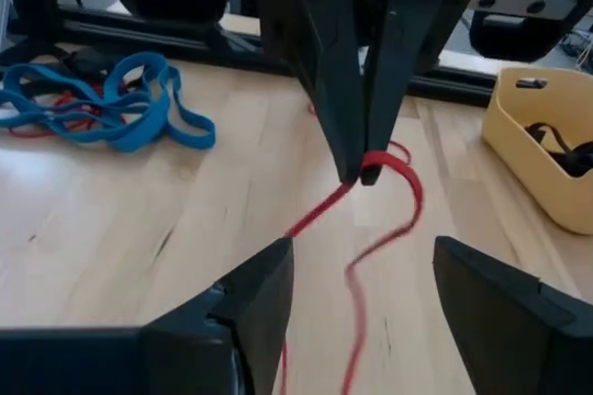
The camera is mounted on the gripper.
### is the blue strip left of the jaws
yes

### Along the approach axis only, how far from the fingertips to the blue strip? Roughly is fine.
approx. 21 cm

